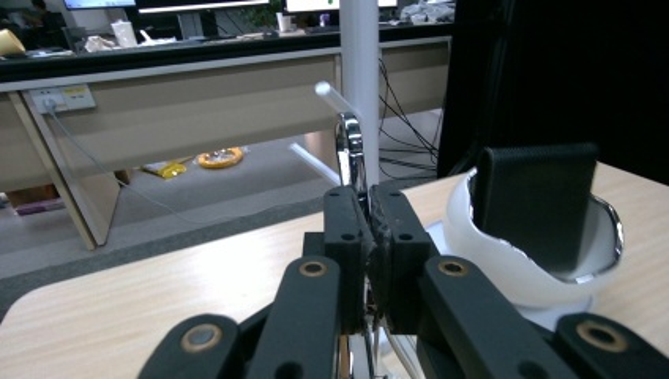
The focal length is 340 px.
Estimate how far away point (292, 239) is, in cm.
41.0
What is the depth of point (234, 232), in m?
1.558
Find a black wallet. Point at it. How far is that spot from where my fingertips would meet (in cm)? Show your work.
Where the fingertips would meet: pixel (363, 212), depth ≈ 11.4 cm
Black wallet: pixel (532, 179), depth ≈ 26.8 cm
Ahead = object depth − fingertip depth = 26.8 − 11.4 = 15.4 cm
Right of the fingertips ≈ 14.6 cm
Down from the fingertips ≈ -1.6 cm
Straight-line distance = √(ahead² + right² + down²) = √(15.4² + 14.6² + (-1.6)²) = 21.3 cm
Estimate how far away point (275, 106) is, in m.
1.415
